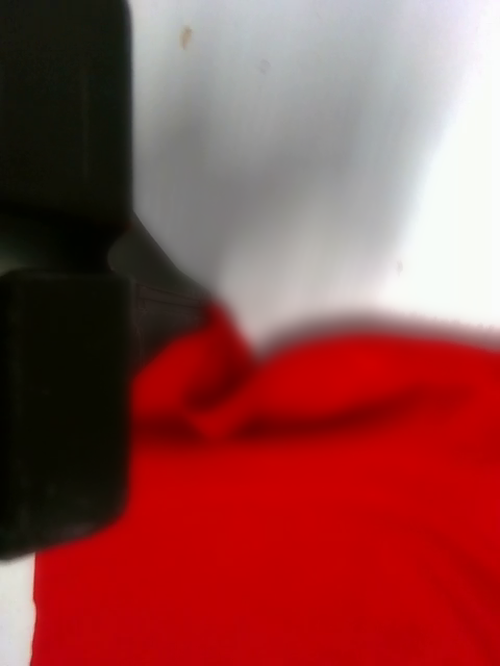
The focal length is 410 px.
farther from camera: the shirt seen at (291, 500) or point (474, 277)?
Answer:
the shirt seen at (291, 500)
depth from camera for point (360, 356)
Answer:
around 13.1 centimetres
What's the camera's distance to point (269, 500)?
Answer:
around 15.8 centimetres
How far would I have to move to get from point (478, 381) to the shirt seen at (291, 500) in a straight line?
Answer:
around 7.9 centimetres
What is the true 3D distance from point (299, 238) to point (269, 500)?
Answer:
around 9.9 centimetres
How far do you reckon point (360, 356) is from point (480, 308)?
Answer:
around 3.7 centimetres
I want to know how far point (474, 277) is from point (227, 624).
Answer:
around 17.4 centimetres
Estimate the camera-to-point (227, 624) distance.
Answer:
around 17.8 centimetres
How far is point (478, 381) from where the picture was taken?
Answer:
around 11.9 centimetres
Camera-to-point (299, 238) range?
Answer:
around 13.3 centimetres
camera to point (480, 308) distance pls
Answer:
around 11.8 centimetres
